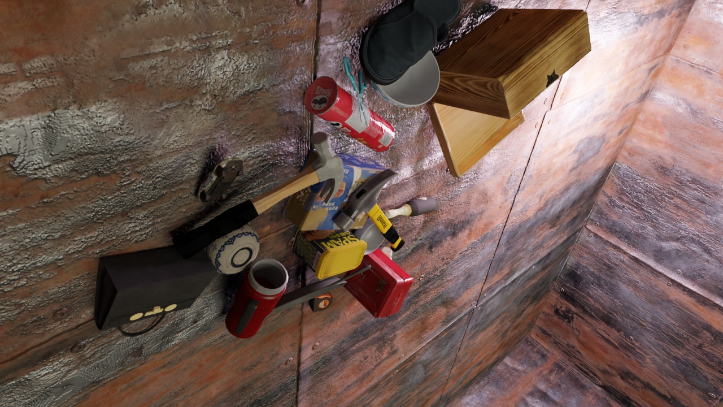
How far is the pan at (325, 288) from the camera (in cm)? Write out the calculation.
Opposite edges: (277, 303), (369, 268)
Real size across the line of sight: about 21.8 cm
Size in pixels = sqrt((369 - 277)^2 + (303 - 268)^2) = 98 px
Focal length: about 520 px
Distance from the camera = focal length * real size / size in pixels = 520 * 21.8 / 98 = 115.7 cm
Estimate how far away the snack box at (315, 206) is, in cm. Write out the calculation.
Opposite edges: (359, 157), (300, 230)
Real size across the line of sight: about 20.3 cm
Size in pixels = sqrt((359 - 300)^2 + (230 - 157)^2) = 94 px
Distance from the camera = focal length * real size / size in pixels = 520 * 20.3 / 94 = 112.3 cm
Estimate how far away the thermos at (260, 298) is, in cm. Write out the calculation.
Opposite edges: (279, 261), (232, 334)
Real size across the line of sight: about 17.7 cm
Size in pixels = sqrt((279 - 232)^2 + (334 - 261)^2) = 87 px
Distance from the camera = focal length * real size / size in pixels = 520 * 17.7 / 87 = 105.8 cm
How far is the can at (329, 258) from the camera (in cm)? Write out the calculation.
Opposite edges: (292, 248), (366, 249)
Real size across the line of sight: about 16.6 cm
Size in pixels = sqrt((366 - 292)^2 + (249 - 248)^2) = 74 px
Distance from the camera = focal length * real size / size in pixels = 520 * 16.6 / 74 = 116.6 cm
